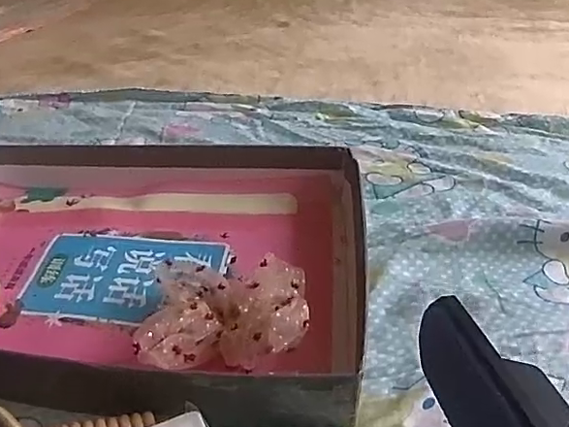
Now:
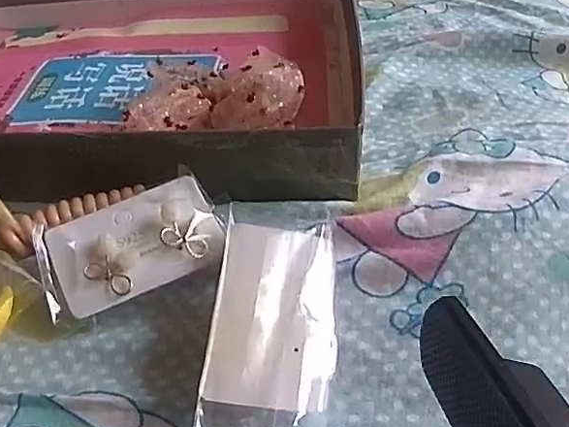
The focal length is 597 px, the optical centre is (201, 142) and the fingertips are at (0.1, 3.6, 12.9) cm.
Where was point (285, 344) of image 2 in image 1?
out of view
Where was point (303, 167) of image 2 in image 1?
[305, 405]
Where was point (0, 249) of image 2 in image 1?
out of view
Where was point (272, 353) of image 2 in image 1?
out of view
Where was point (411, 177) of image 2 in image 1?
[407, 403]
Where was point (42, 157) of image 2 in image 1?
[55, 371]
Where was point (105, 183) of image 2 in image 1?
[116, 406]
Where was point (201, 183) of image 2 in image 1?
[206, 419]
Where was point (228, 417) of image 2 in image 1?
out of view
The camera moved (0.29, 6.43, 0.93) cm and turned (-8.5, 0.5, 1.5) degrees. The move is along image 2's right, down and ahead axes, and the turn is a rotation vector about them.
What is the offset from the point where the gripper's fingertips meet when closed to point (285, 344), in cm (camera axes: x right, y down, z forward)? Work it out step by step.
Match in image 1: out of view, so can't triangulate
Depth by eye: about 17.5 cm
Right of the camera: about 2.6 cm
Down from the camera: about 6.2 cm
Offset = (right, down, depth) - fingertips = (2.6, 6.2, 17.5) - (0.1, 3.6, 12.9) = (2.5, 2.6, 4.6) cm
Would closing now pinch that exact spot? no
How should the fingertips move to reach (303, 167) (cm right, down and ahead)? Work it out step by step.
Match in image 1: (305, 405)
Lens distortion: too large to triangulate
Depth by eye: about 23.7 cm
Right of the camera = (x - centre x) * depth / focal length = (303 - 201) * 23.7 / 597 = 4.0 cm
Down from the camera = (y - centre y) * depth / focal length = (167 - 142) * 23.7 / 597 = 1.0 cm
Offset = (right, down, depth) - fingertips = (4.0, 1.0, 23.7) - (0.1, 3.6, 12.9) = (3.9, -2.6, 10.8) cm
Would closing now pinch that exact spot? no
